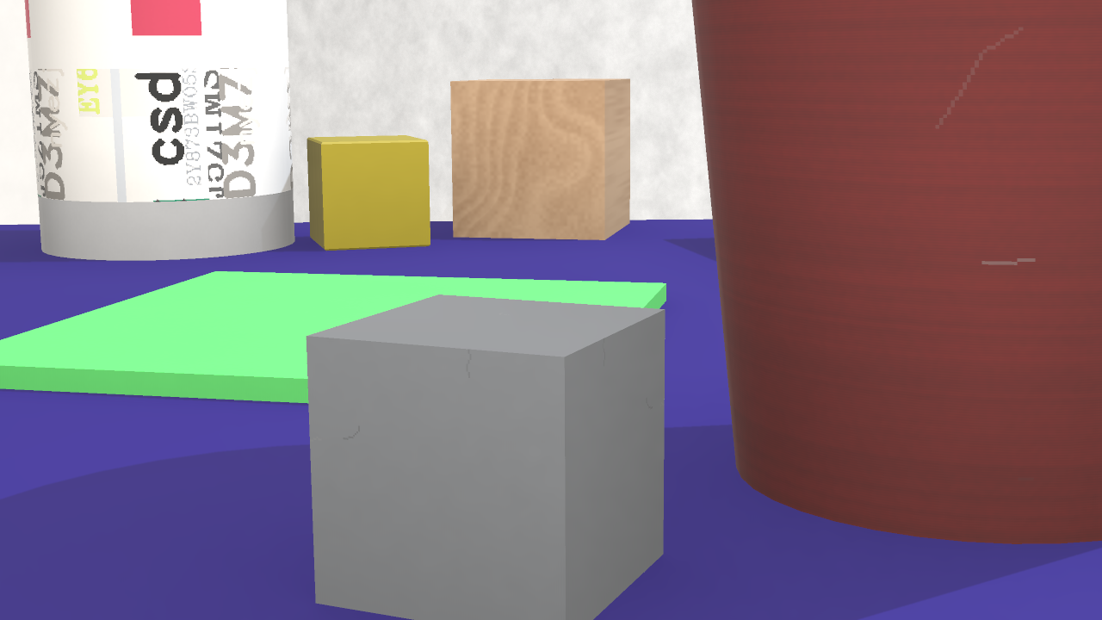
The block at [368, 192] — how wide is it in reality?
1) 34 mm 2) 15 mm 3) 22 mm
1

